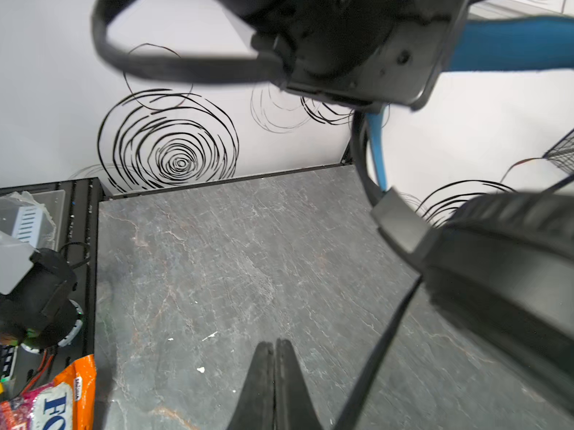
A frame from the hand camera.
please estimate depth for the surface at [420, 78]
4.2 in.
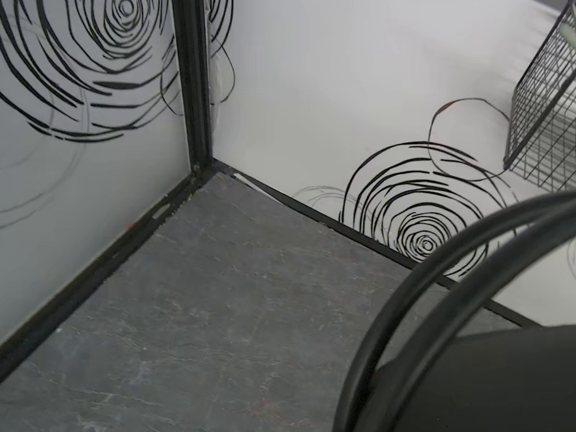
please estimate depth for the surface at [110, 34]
18.9 in.
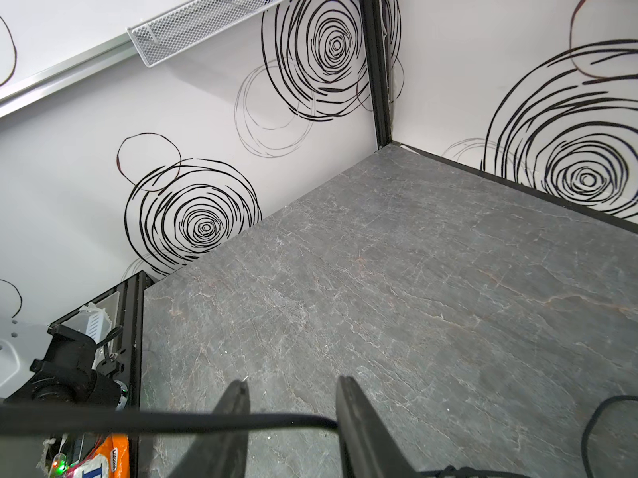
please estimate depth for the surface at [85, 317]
21.7 in.
